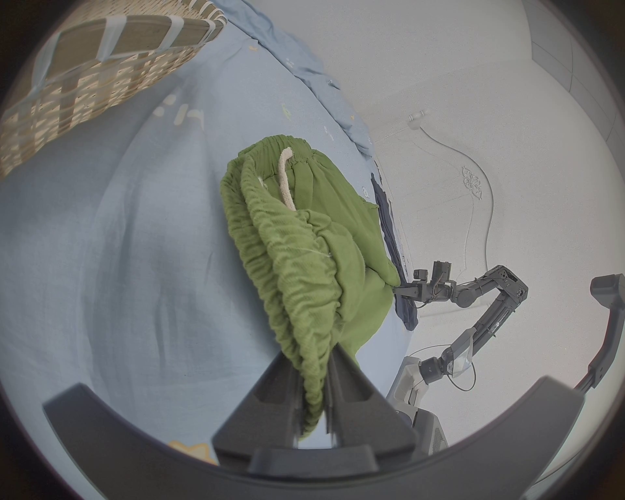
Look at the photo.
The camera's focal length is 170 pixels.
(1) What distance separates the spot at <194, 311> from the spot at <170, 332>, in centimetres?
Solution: Around 1.9 cm.
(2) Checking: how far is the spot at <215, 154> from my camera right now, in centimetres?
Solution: Around 12.1 cm.
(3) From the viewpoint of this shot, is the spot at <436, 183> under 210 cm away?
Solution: Yes.
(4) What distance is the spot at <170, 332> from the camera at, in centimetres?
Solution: Around 6.9 cm.
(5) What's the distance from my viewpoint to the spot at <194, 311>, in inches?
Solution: Around 3.3 in.
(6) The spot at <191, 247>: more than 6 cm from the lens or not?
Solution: Yes.
